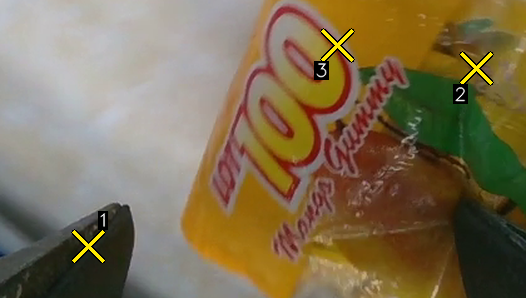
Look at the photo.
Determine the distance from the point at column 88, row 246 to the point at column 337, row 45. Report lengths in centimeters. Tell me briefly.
Somewhere around 7.2 cm.

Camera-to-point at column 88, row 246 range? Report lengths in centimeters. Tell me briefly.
Estimated at 12.0 cm.

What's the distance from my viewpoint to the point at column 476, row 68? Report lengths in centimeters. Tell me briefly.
The point at column 476, row 68 sits about 11.7 cm away.

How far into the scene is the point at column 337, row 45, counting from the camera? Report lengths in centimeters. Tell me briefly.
Looks like 12.9 cm.

